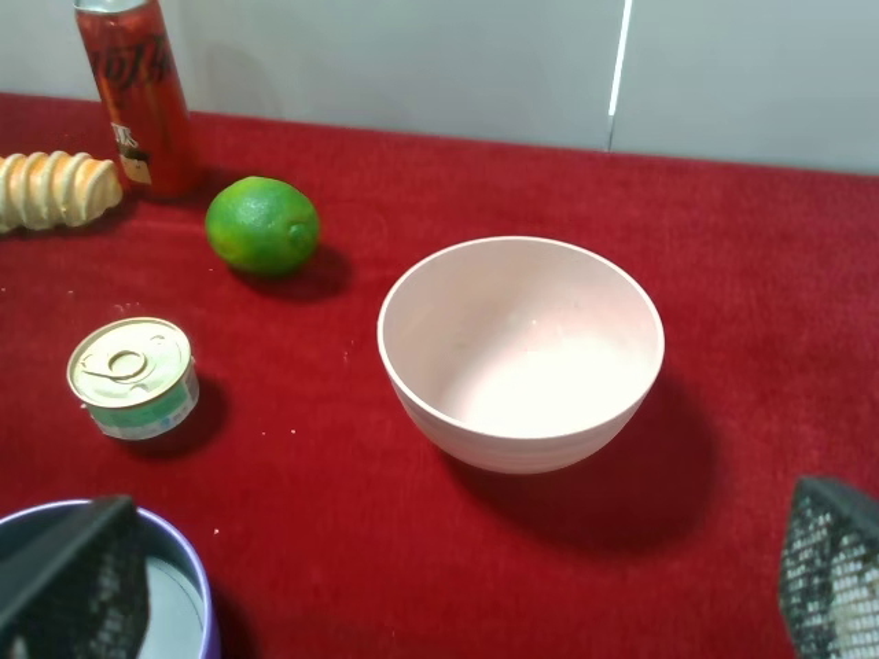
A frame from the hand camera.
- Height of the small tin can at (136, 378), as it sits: 1.5 inches
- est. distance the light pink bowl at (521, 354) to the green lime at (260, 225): 7.2 inches
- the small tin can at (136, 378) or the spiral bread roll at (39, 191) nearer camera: the small tin can
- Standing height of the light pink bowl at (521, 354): 2.8 inches
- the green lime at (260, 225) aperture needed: 2.8 inches
